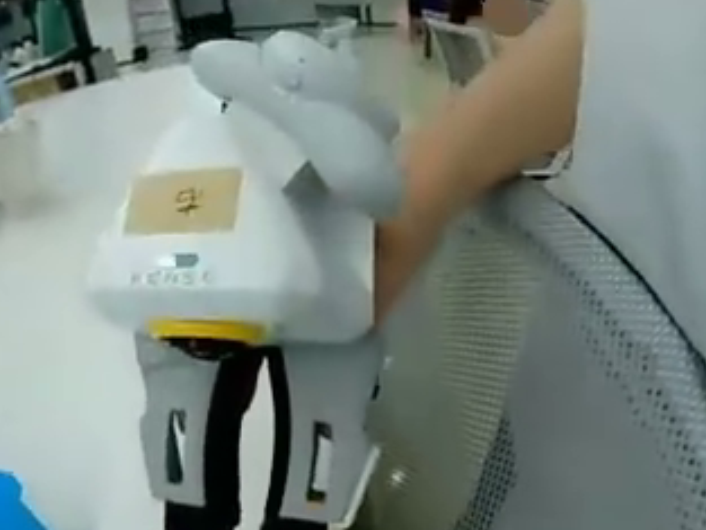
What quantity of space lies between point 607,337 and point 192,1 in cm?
552.4

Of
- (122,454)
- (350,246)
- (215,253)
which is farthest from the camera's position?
(122,454)

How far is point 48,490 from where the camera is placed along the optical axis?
0.723 feet

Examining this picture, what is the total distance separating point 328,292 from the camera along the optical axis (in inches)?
4.18

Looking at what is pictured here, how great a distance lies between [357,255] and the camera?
11.7 cm

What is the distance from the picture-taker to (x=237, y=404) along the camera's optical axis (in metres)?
0.16

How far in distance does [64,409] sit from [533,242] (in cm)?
31.5

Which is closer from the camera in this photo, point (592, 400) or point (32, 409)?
point (592, 400)

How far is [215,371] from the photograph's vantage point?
149 millimetres

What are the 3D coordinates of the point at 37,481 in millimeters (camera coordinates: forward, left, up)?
(225, 194, -130)

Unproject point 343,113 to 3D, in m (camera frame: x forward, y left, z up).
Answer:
(0.092, 0.001, 0.030)

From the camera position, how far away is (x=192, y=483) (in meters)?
0.14

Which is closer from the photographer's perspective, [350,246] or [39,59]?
[350,246]

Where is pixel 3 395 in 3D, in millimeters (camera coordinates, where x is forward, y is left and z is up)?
(281, 265, -90)

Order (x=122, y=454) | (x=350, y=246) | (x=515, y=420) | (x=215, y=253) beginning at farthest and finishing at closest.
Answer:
(x=122, y=454) → (x=515, y=420) → (x=350, y=246) → (x=215, y=253)

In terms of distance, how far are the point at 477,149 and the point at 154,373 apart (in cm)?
17.4

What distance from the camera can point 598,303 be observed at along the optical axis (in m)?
0.19

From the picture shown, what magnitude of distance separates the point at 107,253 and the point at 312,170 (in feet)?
0.15

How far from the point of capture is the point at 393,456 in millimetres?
275

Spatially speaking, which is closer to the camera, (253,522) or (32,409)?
(253,522)

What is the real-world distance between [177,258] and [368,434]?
0.09 metres

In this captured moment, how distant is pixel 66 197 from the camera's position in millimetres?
581

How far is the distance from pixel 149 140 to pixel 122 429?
2.031 feet
